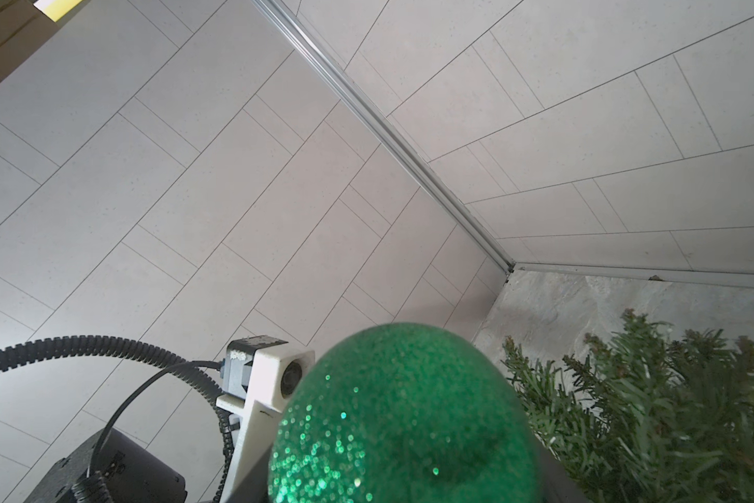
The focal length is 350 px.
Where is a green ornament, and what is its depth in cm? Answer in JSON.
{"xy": [403, 453], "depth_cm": 6.3}
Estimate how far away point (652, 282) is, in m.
0.581
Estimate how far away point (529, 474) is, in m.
0.070
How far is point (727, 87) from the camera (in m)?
0.342
